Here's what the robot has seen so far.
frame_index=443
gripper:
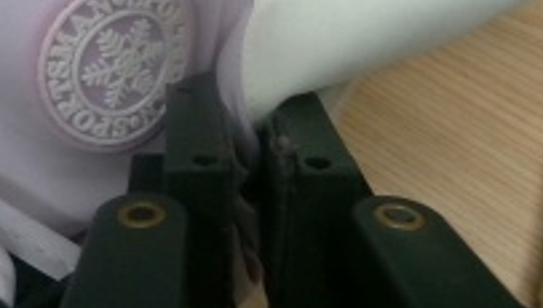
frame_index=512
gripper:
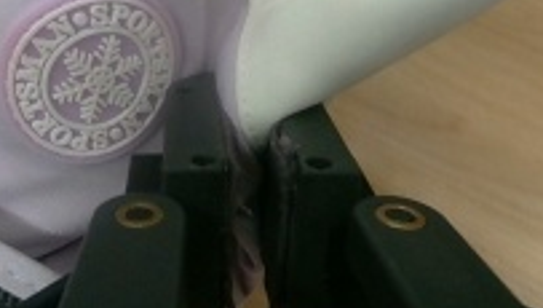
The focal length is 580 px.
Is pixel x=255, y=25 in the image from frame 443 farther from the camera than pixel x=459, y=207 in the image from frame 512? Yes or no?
No.
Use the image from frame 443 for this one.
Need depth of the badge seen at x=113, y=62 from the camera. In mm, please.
80 millimetres.
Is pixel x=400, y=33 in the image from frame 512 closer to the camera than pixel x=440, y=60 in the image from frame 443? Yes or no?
Yes.
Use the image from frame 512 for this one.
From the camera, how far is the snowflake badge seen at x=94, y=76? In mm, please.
84 millimetres.
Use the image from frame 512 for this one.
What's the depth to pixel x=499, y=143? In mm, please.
231 millimetres.
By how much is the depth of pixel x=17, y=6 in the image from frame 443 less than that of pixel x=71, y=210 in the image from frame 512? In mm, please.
24 millimetres.
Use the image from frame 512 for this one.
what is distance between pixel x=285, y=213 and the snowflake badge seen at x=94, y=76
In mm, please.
34 millimetres.
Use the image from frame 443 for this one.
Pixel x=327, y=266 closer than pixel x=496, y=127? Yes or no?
Yes.
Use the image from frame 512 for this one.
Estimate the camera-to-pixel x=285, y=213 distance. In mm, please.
82 millimetres.
